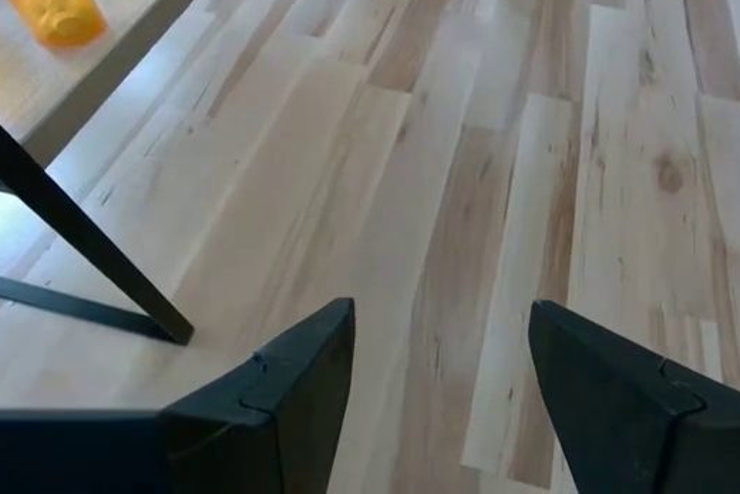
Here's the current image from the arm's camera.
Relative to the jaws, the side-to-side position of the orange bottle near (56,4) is 13 cm to the left.
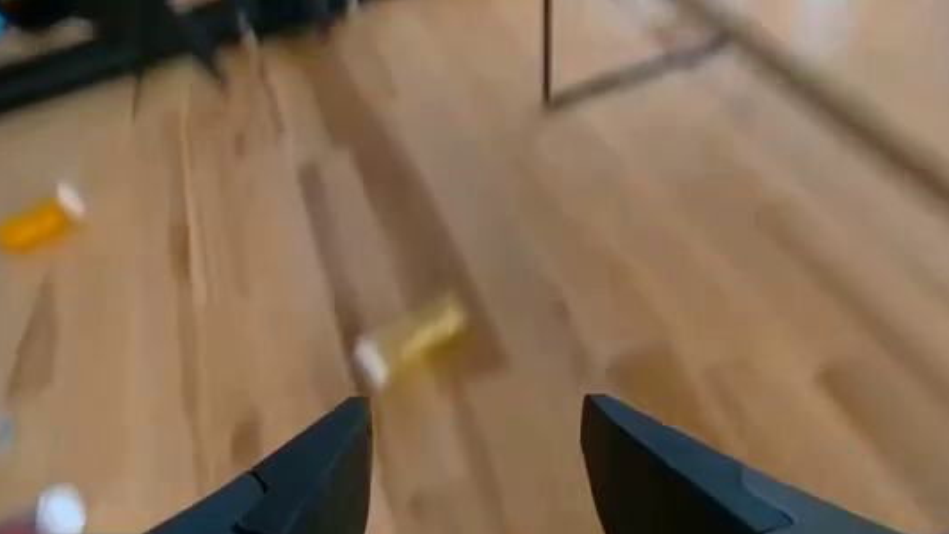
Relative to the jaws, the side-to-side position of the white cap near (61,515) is 20 cm to the left.
